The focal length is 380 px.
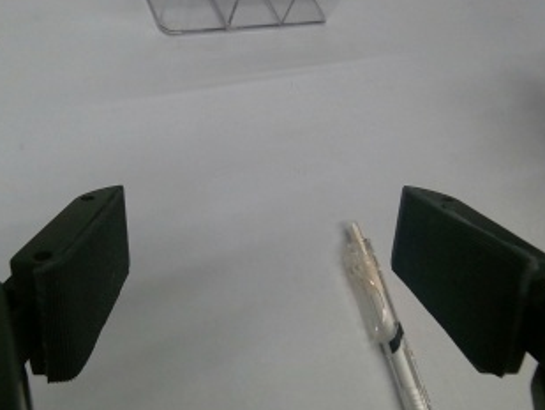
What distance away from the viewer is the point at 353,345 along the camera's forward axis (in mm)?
190

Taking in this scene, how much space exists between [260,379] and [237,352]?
1.5 centimetres

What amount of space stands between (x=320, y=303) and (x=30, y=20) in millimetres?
214

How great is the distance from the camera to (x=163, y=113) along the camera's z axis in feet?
0.665

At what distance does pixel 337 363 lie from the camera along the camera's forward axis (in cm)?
18.3

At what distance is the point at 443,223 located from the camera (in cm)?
9.2

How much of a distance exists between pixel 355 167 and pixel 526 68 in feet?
0.797

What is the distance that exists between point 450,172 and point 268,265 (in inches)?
6.08

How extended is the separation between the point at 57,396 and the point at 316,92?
8.50 inches

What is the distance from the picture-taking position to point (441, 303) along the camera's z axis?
9.3cm

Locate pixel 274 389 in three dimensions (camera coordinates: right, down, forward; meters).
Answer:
(0.000, 0.081, 0.167)

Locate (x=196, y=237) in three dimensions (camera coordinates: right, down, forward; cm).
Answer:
(-3.7, 1.6, 18.2)

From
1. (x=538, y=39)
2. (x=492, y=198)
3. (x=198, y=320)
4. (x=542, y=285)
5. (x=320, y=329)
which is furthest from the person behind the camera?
(x=538, y=39)

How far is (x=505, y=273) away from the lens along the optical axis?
0.257 feet

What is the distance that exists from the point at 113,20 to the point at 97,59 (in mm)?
32

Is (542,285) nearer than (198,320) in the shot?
Yes

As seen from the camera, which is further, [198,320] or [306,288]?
[306,288]

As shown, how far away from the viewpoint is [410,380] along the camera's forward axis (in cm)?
19.1

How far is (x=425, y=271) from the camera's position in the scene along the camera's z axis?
97mm

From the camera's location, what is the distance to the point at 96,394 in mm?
140

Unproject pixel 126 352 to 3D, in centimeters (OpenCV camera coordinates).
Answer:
(-6.0, 6.0, 15.0)

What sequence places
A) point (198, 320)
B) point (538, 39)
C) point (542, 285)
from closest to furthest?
point (542, 285) < point (198, 320) < point (538, 39)

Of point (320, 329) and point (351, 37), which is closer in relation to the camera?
point (320, 329)
